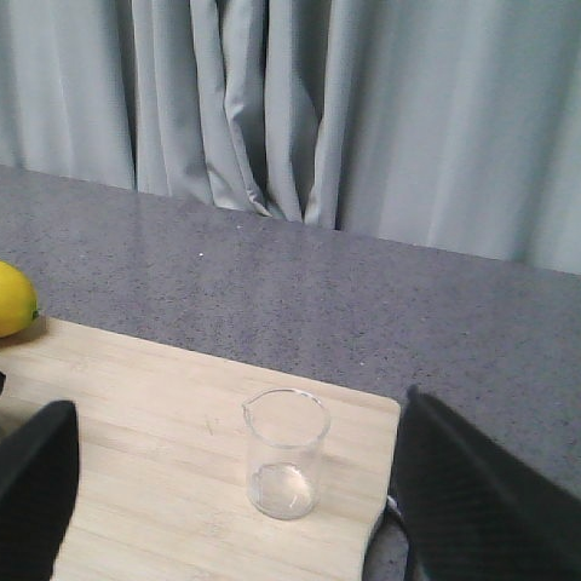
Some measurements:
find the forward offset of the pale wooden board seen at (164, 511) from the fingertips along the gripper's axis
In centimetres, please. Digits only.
17.9
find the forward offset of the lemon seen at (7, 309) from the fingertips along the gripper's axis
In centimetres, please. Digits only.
32.4
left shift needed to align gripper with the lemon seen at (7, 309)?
yes
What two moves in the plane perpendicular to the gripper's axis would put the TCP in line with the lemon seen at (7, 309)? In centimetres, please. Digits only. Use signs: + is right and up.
-18.0, -11.2
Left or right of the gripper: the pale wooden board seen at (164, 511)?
left
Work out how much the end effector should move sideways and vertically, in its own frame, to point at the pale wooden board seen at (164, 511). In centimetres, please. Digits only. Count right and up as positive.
-4.7, -17.8
